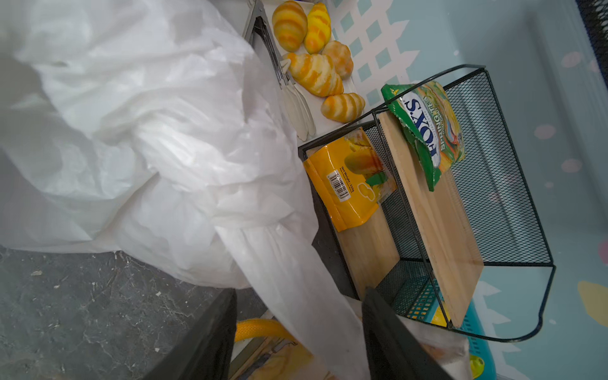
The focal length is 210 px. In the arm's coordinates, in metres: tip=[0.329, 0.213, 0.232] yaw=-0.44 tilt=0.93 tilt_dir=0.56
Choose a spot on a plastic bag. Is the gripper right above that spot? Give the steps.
Plastic bag: pixel (150, 162)
Going straight down, the gripper lands at: (296, 303)
Offset right in the picture ≈ -0.061 m
Offset up in the picture ≈ 0.050 m
Picture right, in the arm's axes = (cos(yaw), sin(yaw)) = (cos(-0.44), sin(-0.44)) = (0.905, -0.426)
Picture up, in the arm's axes = (-sin(yaw), cos(yaw)) = (0.426, 0.905)
Move = offset right × picture right + offset up × picture up = -0.061 × (0.905, -0.426) + 0.050 × (0.426, 0.905) = (-0.034, 0.071) m
Goal = tip + move = (0.329, 0.213) + (-0.034, 0.071) = (0.295, 0.284) m
Length of the move = √((-0.034)² + 0.071²) = 0.079 m
Lined up (within 0.02 m)? 0.079 ≥ 0.02, so no
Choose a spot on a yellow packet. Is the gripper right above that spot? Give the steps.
Yellow packet: pixel (351, 178)
Going straight down, the gripper lands at: (296, 303)
Offset right in the picture ≈ 0.207 m
Offset up in the picture ≈ 0.122 m
Picture right, in the arm's axes = (cos(yaw), sin(yaw)) = (cos(-0.44), sin(-0.44)) = (0.905, -0.426)
Picture up, in the arm's axes = (-sin(yaw), cos(yaw)) = (0.426, 0.905)
Move = offset right × picture right + offset up × picture up = 0.207 × (0.905, -0.426) + 0.122 × (0.426, 0.905) = (0.239, 0.022) m
Goal = tip + move = (0.329, 0.213) + (0.239, 0.022) = (0.568, 0.235) m
Length of the move = √(0.239² + 0.022²) = 0.240 m
Lined up (within 0.02 m)? 0.240 ≥ 0.02, so no
